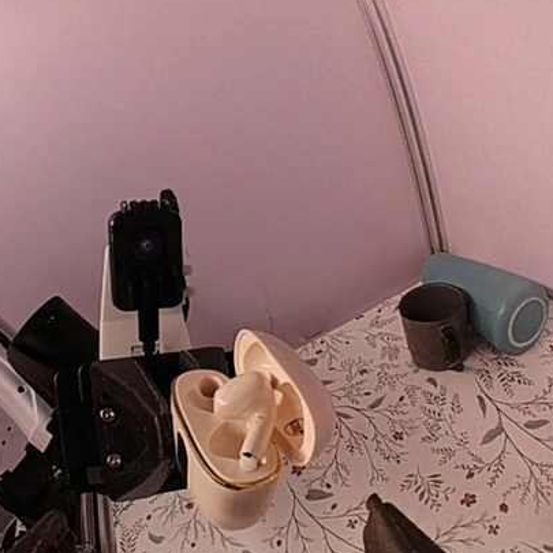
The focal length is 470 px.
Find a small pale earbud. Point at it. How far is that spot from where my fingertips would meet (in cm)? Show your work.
Where the fingertips would meet: pixel (219, 533), depth: about 9.3 cm
Small pale earbud: pixel (246, 396), depth: about 13.0 cm
Forward = object depth - fingertip depth = 13.0 - 9.3 = 3.7 cm
Right of the fingertips: about 0.8 cm
Down from the fingertips: about -2.4 cm
Distance = sqrt(forward^2 + right^2 + down^2) = sqrt(3.7^2 + 0.8^2 + (-2.4)^2) = 4.5 cm
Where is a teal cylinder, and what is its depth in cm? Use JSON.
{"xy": [507, 303], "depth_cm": 48.9}
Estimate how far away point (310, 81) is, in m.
0.674
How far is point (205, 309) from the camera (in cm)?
76.6
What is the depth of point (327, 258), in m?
0.790
